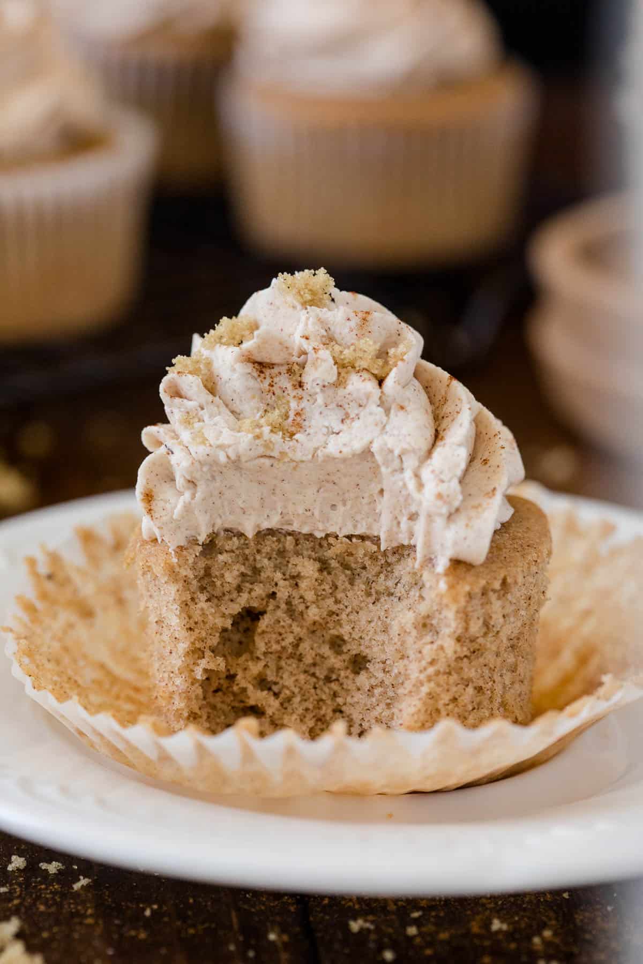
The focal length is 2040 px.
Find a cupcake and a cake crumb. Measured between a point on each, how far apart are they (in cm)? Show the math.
Cupcake: pixel (334, 531), depth ≈ 27.8 cm
Cake crumb: pixel (367, 356), depth ≈ 27.5 cm
Offset in the image plane ≈ 2.4 cm
Depth offset = 27.8 - 27.5 = 0.3 cm
Distance = √(offset in the image plane² + depth offset²) = √(2.4² + 0.3²) = 2.4 cm
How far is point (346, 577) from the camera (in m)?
0.282
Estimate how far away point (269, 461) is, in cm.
27.2
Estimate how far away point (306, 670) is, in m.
0.290
